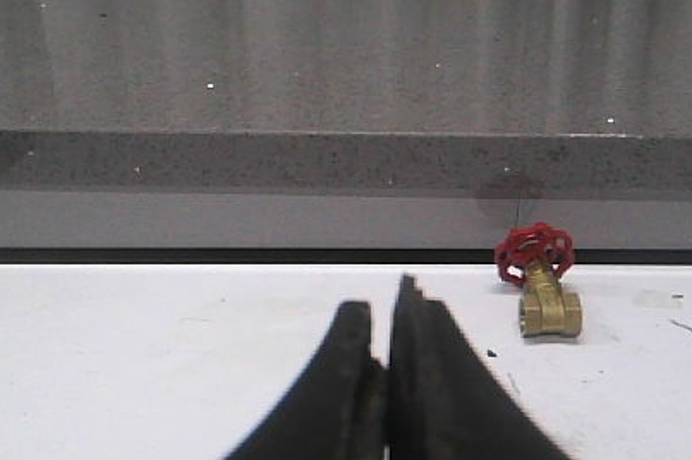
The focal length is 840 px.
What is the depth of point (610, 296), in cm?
54.5
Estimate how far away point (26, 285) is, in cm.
54.4
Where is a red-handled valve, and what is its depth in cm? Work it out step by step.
Location: (529, 244)
Endpoints: (495, 261), (572, 245)
Apparent span = sqrt((572 - 495)^2 + (261 - 245)^2) = 79 px
Physical span ≈ 5.0 cm
Distance = focal length * physical span / apparent span = 840 * 5.0 / 79 = 53.2 cm
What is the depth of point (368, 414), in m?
0.10
